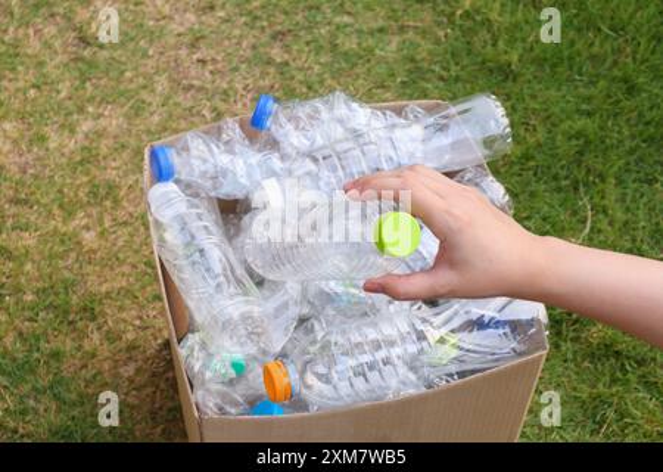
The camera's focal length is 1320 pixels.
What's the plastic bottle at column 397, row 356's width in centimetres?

~5.7 centimetres

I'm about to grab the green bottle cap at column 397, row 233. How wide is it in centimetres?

~3.0 centimetres

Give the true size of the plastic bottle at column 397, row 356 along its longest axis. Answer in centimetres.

~21.2 centimetres

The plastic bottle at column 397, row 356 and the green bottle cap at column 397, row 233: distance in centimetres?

~15.3 centimetres

